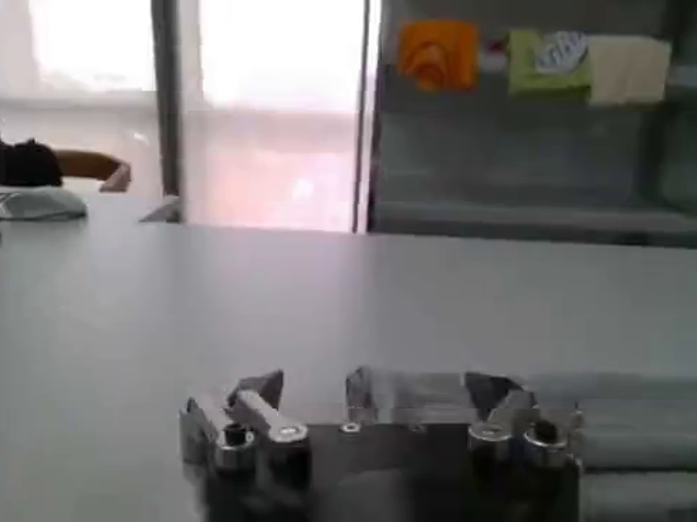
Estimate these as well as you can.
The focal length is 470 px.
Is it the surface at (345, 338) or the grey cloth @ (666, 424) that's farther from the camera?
The surface at (345, 338)
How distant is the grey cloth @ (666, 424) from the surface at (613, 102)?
106 cm
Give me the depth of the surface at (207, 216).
184 cm
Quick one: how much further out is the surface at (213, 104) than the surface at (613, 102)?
59 cm
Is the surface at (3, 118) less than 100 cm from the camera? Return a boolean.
False
